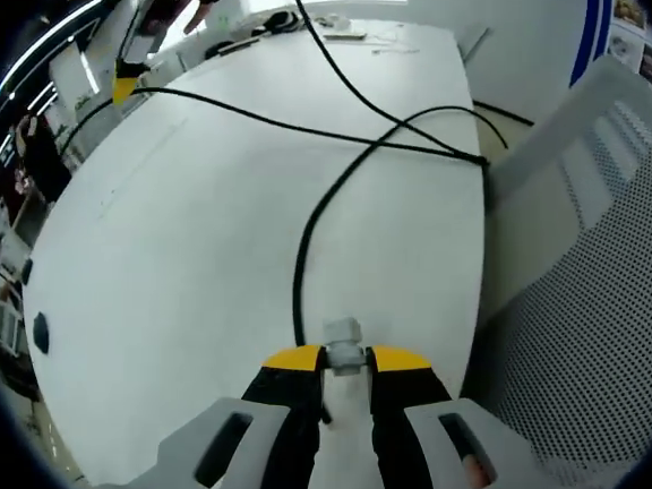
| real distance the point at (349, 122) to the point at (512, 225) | 25.5 centimeters |
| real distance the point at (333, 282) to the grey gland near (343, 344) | 8.1 centimeters |
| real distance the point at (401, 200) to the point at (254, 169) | 18.2 centimeters |
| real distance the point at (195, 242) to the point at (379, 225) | 19.3 centimeters |
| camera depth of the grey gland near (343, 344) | 11.7 centimeters |
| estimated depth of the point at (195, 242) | 23.4 centimeters |
